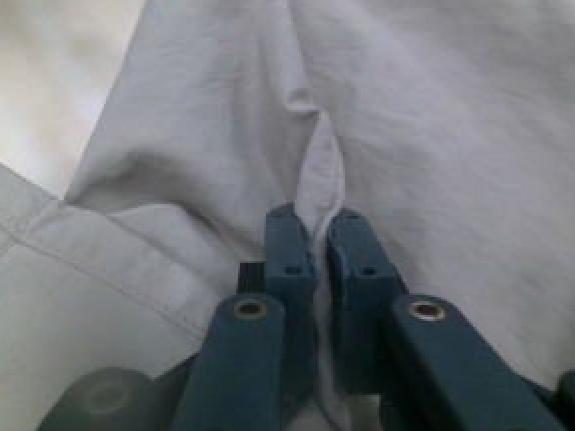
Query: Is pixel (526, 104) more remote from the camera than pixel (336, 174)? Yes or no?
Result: Yes
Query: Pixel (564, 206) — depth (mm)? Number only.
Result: 104
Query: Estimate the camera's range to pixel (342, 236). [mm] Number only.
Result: 87
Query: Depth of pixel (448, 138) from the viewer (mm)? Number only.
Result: 115
